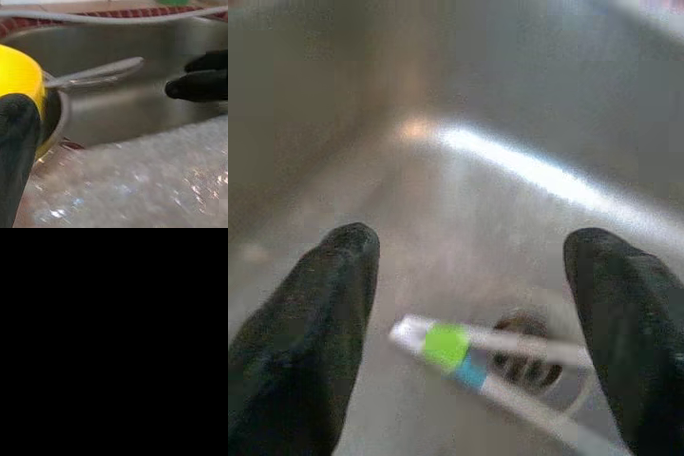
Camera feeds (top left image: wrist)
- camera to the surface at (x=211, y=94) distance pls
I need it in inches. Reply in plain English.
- From the lens, the surface at (x=211, y=94) is about 11.7 inches away.
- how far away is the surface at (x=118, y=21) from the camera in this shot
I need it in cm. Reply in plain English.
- The surface at (x=118, y=21) sits 49.7 centimeters from the camera.
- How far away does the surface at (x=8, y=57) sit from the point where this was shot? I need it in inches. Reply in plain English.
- The distance from the camera to the surface at (x=8, y=57) is 7.9 inches.
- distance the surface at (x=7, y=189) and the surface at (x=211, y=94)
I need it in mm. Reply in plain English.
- The estimated distance from the surface at (x=211, y=94) to the surface at (x=7, y=189) is 249 millimeters.
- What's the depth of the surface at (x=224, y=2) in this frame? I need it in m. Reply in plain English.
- The surface at (x=224, y=2) is at a depth of 0.614 meters.
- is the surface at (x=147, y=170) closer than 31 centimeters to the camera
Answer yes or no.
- Yes.
